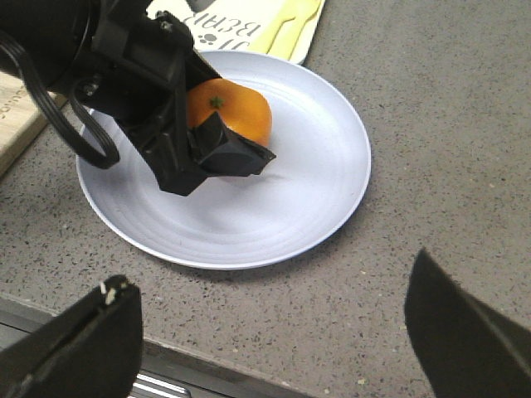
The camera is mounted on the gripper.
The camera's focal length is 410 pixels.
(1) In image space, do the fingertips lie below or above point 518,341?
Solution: Above.
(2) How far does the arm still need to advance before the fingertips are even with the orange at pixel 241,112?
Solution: 19.7 cm.
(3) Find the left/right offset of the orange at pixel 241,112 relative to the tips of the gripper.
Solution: Left by 2.0 cm.
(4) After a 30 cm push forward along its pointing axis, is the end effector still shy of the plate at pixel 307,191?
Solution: No.
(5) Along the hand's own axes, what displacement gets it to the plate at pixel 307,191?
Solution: Right by 3.1 cm / down by 4.5 cm / forward by 20.8 cm.
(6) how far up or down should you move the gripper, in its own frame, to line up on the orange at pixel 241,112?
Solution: Up by 2.0 cm.
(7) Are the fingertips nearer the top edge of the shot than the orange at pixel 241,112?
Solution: No.
